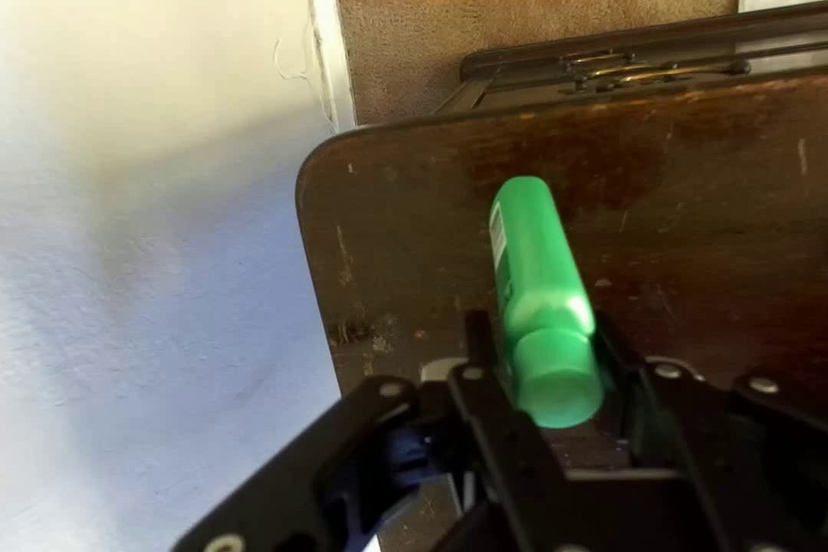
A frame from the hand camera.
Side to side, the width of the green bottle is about 1.0 inches.
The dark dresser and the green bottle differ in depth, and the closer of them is the green bottle.
